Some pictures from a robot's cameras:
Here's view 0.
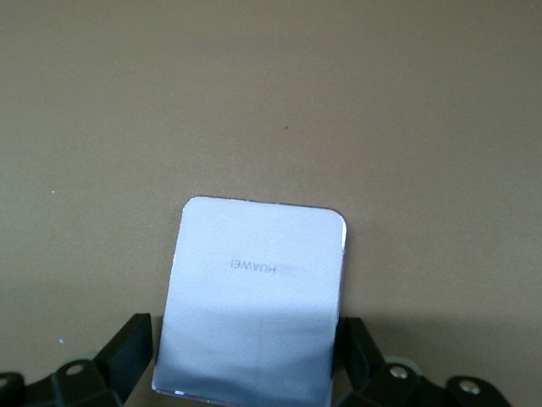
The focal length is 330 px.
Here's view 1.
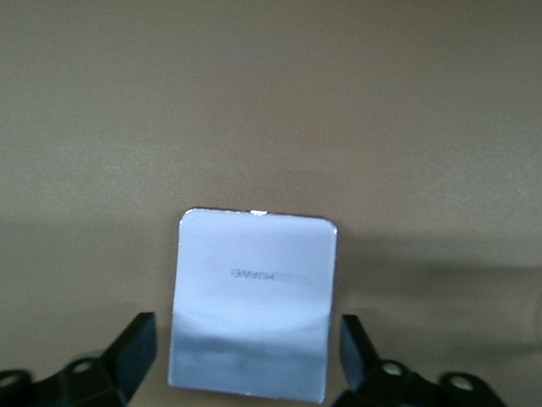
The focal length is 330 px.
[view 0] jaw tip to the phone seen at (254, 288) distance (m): 0.032
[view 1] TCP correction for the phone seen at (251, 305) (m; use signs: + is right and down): [0.001, -0.014]
